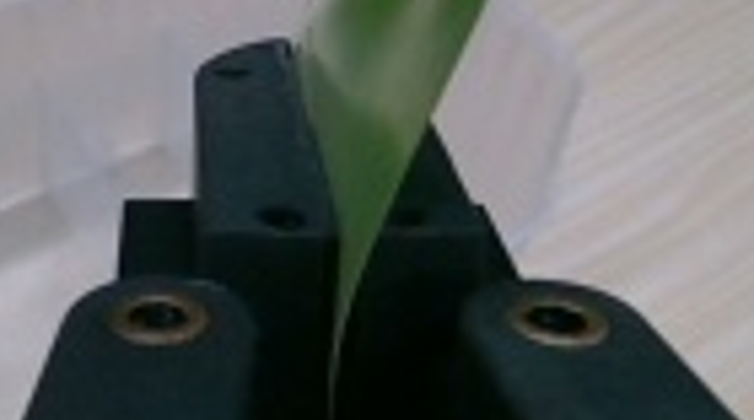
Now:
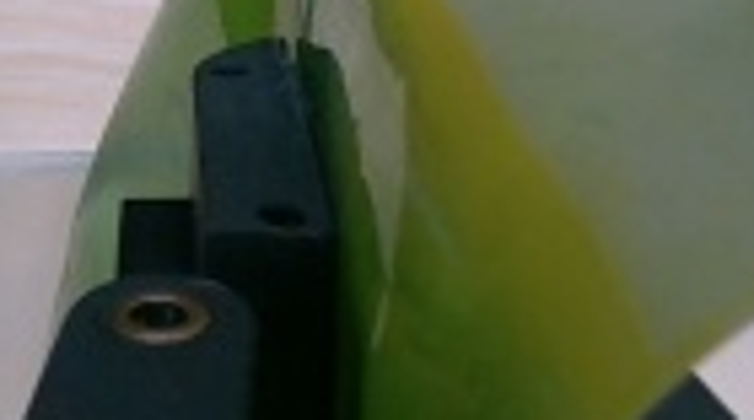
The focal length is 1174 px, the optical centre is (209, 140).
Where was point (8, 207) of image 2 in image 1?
out of view
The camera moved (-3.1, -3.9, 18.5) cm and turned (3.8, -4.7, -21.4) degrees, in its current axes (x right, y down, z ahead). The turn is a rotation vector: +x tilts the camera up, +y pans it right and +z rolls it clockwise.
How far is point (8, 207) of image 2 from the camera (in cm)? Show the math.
Match in image 1: out of view, so can't triangulate
Depth by eye ~ 20.5 cm
